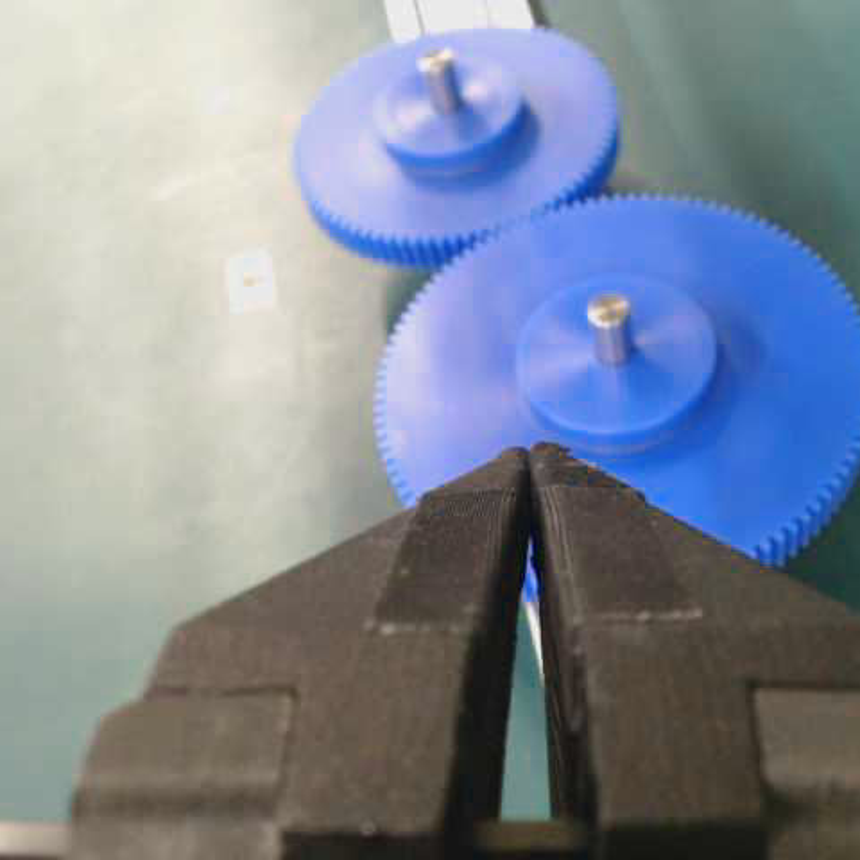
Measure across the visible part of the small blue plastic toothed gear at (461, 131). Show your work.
Physical size: about 12.1 cm
Edges: (308, 204), (601, 66)
Size in the image = sqrt((601 - 308)^2 + (204 - 66)^2) = 324 px
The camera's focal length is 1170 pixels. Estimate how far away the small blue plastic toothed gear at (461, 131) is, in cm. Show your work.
Depth = focal length * physical size / size in the image = 1170 * 12.1 / 324 = 43.7 cm
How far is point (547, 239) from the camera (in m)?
0.381
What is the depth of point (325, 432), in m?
0.420
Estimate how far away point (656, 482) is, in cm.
33.2
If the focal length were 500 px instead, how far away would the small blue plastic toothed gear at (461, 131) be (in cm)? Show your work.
Depth = focal length * physical size / size in the image = 500 * 12.1 / 324 = 18.7 cm
